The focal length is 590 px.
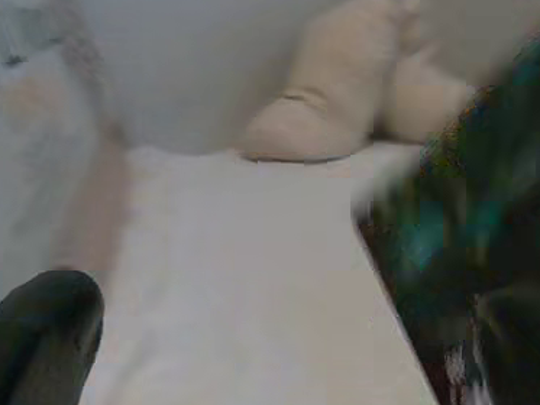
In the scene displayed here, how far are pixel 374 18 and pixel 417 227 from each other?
85.0cm

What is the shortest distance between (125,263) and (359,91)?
56.3cm

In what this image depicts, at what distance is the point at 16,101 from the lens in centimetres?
58.6

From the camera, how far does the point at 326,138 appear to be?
1.024 metres

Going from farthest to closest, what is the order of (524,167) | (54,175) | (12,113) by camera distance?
1. (54,175)
2. (12,113)
3. (524,167)

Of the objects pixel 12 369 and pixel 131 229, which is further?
pixel 131 229

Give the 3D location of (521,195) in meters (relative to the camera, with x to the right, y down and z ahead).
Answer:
(0.103, -0.002, 0.247)

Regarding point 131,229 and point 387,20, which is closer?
point 131,229

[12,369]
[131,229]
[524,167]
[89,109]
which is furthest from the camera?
[89,109]

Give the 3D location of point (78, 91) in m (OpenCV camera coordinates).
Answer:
(-0.288, -0.166, 0.889)

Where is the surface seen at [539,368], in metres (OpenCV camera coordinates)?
(0.037, 0.023, 0.081)

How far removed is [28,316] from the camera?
7.8 cm

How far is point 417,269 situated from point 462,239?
0.028 metres

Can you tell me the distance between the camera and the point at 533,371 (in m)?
0.082

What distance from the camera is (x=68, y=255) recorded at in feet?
2.041

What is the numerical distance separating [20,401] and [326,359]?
1.450ft

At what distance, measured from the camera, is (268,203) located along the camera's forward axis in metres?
0.839

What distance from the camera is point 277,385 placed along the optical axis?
0.457m

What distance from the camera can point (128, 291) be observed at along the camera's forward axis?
617 mm

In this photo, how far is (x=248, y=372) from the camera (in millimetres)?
473

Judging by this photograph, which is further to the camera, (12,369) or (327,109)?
(327,109)

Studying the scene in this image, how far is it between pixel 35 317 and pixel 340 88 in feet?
3.312

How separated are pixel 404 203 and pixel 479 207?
4.6 centimetres
